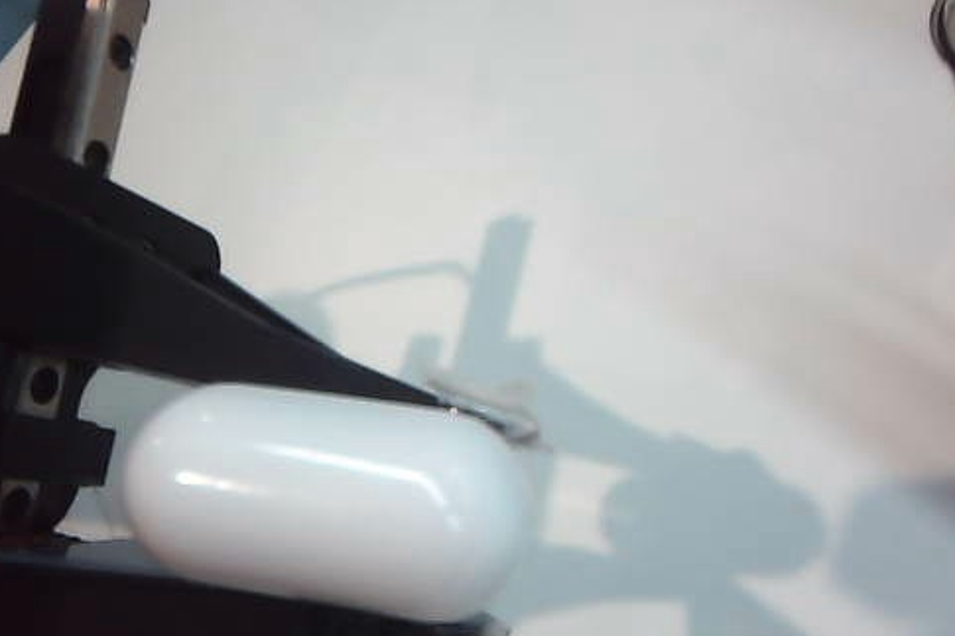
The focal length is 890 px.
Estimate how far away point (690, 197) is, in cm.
28.4
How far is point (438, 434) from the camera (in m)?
0.093
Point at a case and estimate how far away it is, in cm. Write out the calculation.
Position in the image: (321, 503)
Opposite edges: (309, 600), (345, 398)
Size in the image = sqrt((345 - 309)^2 + (600 - 398)^2) = 205 px
Physical size ≈ 2.2 cm
Depth = focal length * physical size / size in the image = 890 * 2.2 / 205 = 9.6 cm
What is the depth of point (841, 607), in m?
0.211
